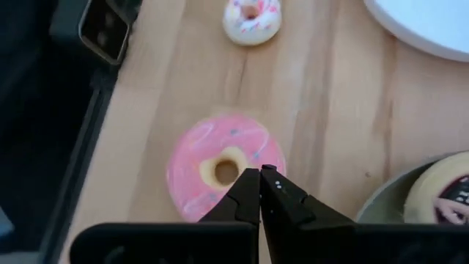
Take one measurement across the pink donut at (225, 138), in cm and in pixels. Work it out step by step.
Real size ≈ 7.5 cm
Edge pixels: (168, 187), (268, 134)
Size in pixels = √((268 − 168)² + (187 − 134)²) = 113 px
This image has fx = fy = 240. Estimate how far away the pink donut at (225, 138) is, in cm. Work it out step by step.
Distance = focal length × real size ÷ size in pixels = 240 × 7.5 ÷ 113 = 15.9 cm
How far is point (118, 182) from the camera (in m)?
0.189
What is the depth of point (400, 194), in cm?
15.3
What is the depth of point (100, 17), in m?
0.181
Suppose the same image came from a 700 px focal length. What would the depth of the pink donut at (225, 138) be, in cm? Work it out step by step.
Distance = focal length × real size ÷ size in pixels = 700 × 7.5 ÷ 113 = 46.5 cm
